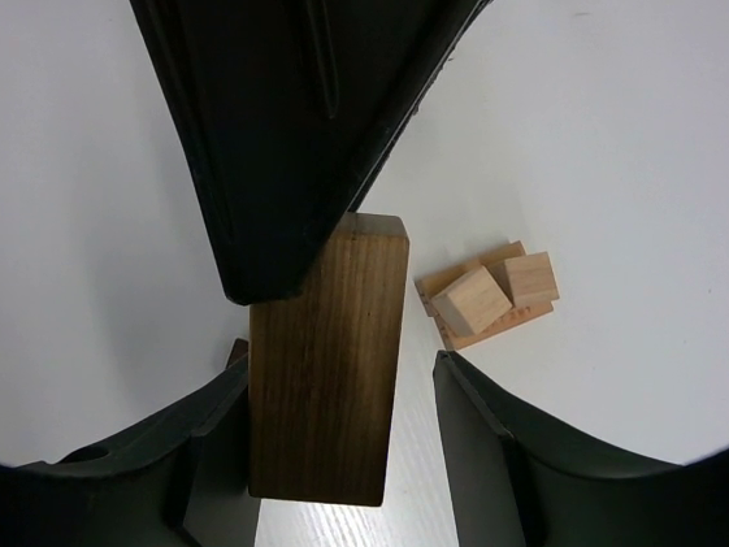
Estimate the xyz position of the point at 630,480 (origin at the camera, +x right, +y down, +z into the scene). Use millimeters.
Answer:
(24, 18, 44)

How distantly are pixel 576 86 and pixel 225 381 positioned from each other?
371mm

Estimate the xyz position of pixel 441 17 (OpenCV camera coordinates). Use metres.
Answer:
(0.011, -0.037, 0.076)

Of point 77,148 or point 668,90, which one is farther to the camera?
point 668,90

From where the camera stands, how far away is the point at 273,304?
98 millimetres

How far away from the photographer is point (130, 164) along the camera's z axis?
0.308 m

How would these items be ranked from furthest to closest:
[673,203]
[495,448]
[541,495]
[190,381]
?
[673,203] > [190,381] > [495,448] > [541,495]

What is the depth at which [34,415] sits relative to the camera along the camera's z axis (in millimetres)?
272

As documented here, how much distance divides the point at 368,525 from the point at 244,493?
212 millimetres

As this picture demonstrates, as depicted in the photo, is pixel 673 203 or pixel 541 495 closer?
pixel 541 495

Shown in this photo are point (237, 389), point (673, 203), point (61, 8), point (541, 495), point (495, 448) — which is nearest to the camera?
point (541, 495)

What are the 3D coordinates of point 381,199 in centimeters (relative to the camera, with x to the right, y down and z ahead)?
(1.1, -4.8, 33.7)

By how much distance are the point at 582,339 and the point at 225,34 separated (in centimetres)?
33.2

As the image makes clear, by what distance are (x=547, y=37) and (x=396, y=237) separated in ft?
1.199

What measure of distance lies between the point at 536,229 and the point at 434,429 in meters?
0.154

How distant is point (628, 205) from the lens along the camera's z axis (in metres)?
0.377

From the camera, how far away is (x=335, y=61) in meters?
0.077

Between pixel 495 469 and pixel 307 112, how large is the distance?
0.221 ft

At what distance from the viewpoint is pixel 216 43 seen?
75 mm

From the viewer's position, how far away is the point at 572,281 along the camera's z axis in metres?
0.356

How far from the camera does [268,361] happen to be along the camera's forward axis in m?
0.100

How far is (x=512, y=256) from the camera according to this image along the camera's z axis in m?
0.334

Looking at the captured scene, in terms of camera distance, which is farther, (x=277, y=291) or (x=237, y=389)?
(x=237, y=389)
